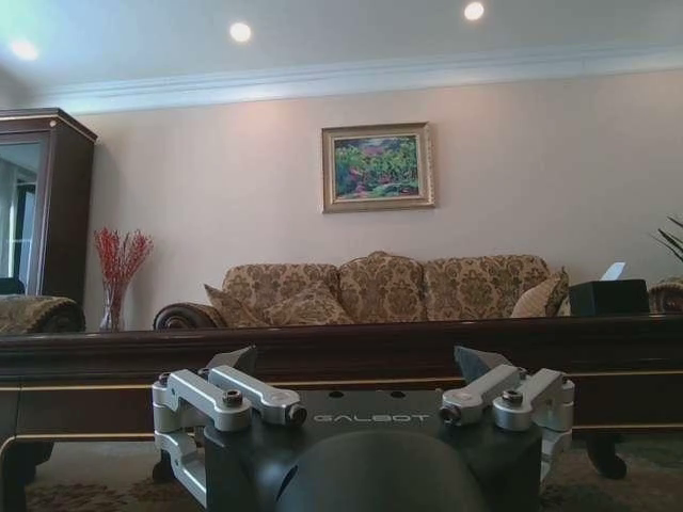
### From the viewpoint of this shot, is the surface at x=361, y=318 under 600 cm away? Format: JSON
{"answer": true}

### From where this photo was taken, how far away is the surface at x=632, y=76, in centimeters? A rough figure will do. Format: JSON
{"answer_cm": 301}

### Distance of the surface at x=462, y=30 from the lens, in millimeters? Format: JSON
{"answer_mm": 2862}

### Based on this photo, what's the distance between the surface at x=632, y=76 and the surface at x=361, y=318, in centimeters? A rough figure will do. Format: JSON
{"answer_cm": 268}

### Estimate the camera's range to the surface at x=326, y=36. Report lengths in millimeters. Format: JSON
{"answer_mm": 2883}

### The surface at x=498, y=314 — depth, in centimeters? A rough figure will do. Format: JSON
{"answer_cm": 243}

